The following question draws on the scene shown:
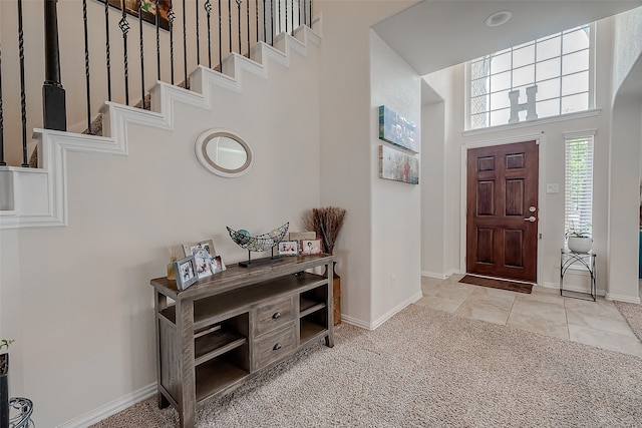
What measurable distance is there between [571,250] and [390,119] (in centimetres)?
284

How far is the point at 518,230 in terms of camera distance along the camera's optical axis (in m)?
3.82

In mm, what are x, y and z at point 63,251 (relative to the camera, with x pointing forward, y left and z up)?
(1318, 1257, -181)

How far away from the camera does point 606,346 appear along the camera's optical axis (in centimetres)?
214

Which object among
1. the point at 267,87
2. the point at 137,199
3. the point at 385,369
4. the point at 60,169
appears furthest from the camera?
the point at 267,87

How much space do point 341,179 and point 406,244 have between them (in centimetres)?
108

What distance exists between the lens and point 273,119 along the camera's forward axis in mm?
2262

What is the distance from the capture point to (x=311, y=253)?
217cm

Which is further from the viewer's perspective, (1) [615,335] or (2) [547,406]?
(1) [615,335]

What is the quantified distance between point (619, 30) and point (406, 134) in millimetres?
2372

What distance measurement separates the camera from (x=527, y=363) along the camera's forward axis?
1.91 metres

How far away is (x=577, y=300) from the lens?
10.3ft

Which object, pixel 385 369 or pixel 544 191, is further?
pixel 544 191

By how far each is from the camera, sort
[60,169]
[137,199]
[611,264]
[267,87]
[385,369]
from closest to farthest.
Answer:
[60,169] < [137,199] < [385,369] < [267,87] < [611,264]

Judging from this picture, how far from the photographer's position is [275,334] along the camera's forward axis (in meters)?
1.72

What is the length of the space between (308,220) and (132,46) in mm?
2406

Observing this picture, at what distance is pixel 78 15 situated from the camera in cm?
228

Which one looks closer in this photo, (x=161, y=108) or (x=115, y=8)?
(x=161, y=108)

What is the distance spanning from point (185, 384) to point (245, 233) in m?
0.85

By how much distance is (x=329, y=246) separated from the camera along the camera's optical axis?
2494 millimetres

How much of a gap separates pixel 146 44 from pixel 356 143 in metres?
2.33

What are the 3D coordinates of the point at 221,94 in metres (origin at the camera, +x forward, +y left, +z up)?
(1.92, 0.71, 0.85)

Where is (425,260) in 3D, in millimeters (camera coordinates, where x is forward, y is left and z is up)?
(4242, -1648, -726)
